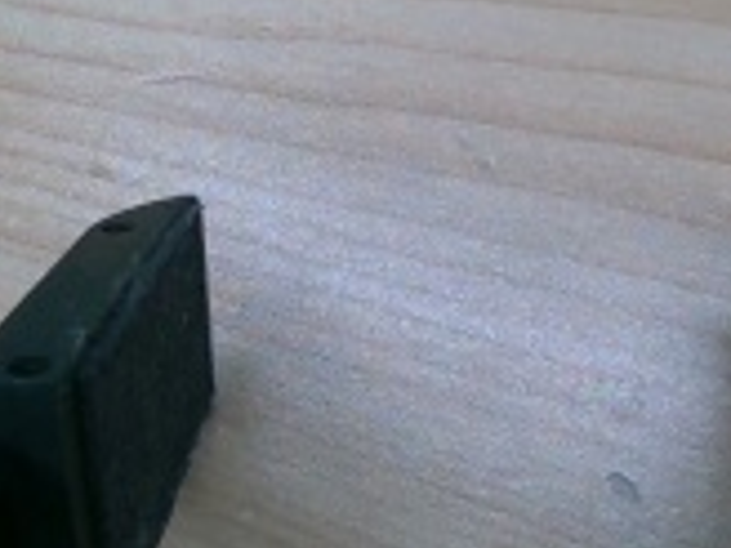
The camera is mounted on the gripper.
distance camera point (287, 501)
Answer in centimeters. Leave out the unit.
10.7
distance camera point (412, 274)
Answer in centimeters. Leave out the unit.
11.7
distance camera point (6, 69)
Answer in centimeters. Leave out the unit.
13.4
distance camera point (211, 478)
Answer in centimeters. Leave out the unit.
10.8
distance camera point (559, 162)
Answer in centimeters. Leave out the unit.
12.3
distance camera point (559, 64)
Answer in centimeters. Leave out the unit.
12.9
